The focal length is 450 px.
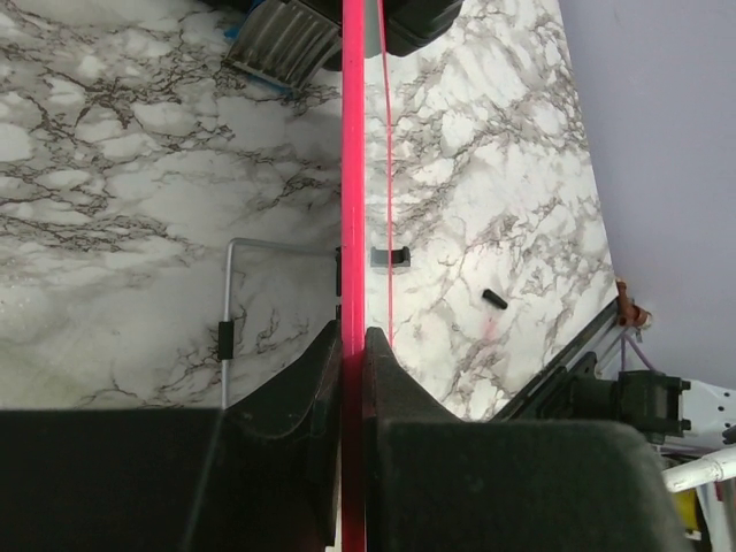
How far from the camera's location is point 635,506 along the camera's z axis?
3.6 cm

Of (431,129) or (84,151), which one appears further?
(431,129)

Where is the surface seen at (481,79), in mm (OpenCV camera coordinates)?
(140, -256, 568)

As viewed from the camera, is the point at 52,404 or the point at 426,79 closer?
the point at 52,404

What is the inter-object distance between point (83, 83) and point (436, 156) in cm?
33.3

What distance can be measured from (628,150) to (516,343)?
44.7 cm

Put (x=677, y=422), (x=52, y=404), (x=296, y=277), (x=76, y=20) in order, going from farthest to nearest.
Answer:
1. (x=677, y=422)
2. (x=296, y=277)
3. (x=76, y=20)
4. (x=52, y=404)

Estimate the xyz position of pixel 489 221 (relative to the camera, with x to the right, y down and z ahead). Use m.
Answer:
(0.146, -0.074, 0.555)

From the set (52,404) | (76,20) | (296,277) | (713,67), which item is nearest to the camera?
(52,404)

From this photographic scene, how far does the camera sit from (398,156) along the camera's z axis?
0.452 meters

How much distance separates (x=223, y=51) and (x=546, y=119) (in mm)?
525

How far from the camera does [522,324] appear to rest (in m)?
0.589

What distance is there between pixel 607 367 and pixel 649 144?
38.5 cm

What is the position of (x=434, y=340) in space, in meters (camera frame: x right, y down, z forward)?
(0.065, 0.062, 0.468)

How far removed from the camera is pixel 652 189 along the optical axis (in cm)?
76.8

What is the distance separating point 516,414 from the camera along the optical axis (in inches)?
22.14

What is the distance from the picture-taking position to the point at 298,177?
0.368m

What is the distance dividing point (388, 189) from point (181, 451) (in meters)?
0.413

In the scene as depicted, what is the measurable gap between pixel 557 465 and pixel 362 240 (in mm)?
96

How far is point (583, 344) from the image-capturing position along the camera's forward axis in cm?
71.1

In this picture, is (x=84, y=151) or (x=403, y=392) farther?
(x=84, y=151)

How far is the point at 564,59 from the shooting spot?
748mm

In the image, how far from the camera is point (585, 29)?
0.759 metres
